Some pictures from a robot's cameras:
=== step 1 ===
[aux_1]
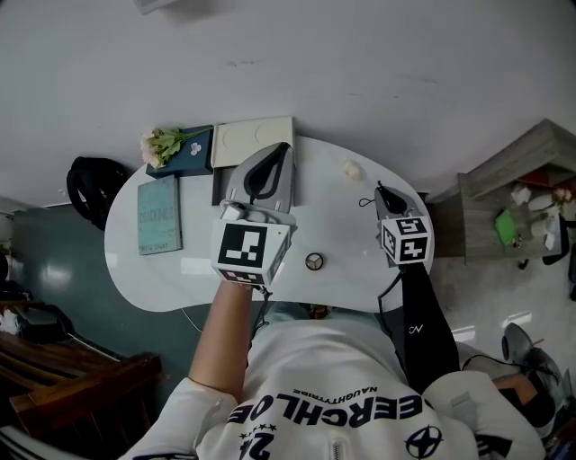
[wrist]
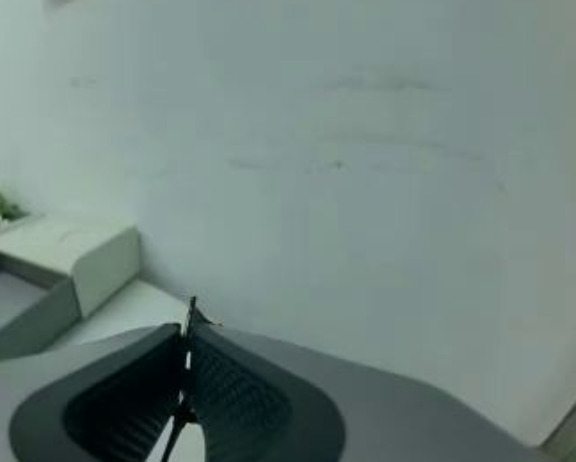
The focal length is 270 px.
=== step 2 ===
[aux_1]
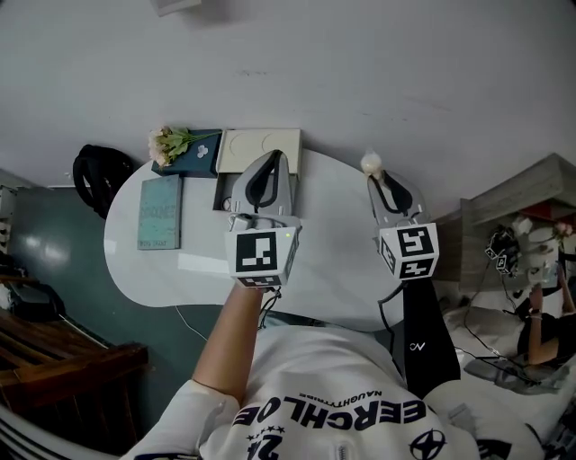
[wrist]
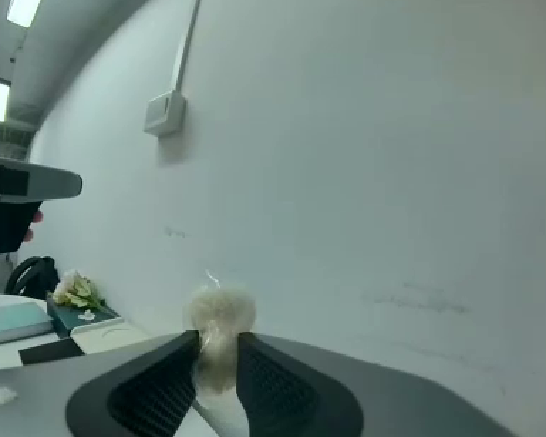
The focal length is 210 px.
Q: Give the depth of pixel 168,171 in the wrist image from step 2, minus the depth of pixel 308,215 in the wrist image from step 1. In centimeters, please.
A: 8.7 centimetres
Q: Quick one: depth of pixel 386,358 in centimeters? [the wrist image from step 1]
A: 38.5 centimetres
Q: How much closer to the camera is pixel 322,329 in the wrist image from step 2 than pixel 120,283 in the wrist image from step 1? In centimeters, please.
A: 6.4 centimetres
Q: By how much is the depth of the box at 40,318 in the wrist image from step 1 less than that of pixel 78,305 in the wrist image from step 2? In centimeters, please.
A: 19.2 centimetres
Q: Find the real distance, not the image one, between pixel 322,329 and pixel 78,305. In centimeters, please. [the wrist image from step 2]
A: 58.5 centimetres
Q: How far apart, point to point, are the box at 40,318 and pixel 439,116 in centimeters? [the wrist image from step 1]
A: 47.8 centimetres
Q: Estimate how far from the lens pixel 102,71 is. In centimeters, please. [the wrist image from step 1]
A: 28.3 centimetres
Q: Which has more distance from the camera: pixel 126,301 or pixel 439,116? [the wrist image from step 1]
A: pixel 126,301
